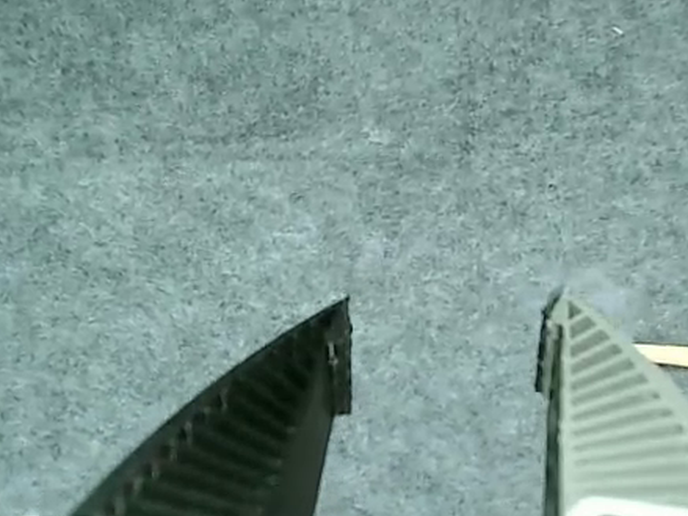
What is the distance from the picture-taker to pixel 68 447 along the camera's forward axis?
24.0 centimetres

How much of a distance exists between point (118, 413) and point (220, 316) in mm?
49

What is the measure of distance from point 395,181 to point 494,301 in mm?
45

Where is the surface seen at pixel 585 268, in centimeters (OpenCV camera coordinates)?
(6.7, 0.3, 19.4)

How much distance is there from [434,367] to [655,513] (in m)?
0.13

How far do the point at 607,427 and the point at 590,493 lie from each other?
14 millimetres

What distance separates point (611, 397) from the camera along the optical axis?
10.0cm

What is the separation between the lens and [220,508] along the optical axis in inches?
3.43

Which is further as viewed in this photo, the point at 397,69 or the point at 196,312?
the point at 196,312

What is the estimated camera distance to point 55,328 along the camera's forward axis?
0.23 meters

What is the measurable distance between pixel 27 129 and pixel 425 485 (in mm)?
157

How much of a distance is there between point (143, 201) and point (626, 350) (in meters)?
0.14

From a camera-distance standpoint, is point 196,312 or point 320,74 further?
point 196,312

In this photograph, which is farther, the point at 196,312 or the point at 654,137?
the point at 196,312

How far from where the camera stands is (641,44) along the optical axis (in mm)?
172

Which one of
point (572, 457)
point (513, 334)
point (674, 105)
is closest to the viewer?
point (572, 457)

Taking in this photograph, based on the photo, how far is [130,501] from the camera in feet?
0.28

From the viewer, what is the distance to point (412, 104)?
18.6 centimetres

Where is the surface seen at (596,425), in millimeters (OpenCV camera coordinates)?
(34, 23, 95)

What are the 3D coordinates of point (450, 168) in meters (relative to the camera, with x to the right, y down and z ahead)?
(0.029, -0.024, 0.191)

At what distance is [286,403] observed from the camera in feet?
0.36

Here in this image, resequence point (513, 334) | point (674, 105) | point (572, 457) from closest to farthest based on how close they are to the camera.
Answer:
point (572, 457)
point (674, 105)
point (513, 334)

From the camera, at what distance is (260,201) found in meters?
0.20
